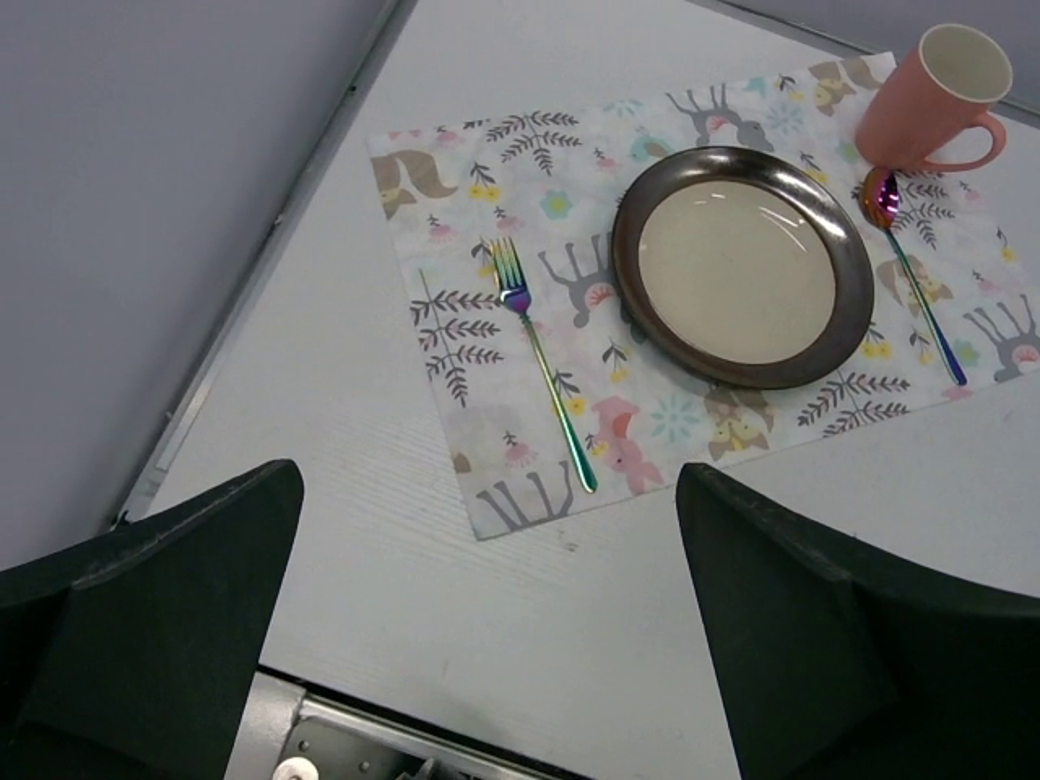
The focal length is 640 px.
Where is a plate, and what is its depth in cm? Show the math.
Location: (741, 267)
Opposite edges: (645, 171), (838, 364)
Size in the image = sqrt((838 - 645)^2 + (364 - 171)^2) = 273 px
Physical size: about 22.2 cm
Depth = focal length * physical size / size in the image = 640 * 22.2 / 273 = 52.0 cm
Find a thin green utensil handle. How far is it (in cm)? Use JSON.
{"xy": [587, 475], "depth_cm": 47.4}
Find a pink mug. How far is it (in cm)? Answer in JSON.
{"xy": [940, 93], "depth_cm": 50.6}
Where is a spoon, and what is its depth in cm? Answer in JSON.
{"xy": [879, 194], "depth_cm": 56.7}
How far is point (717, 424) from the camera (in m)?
0.498
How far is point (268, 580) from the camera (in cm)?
12.9
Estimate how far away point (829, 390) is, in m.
0.518
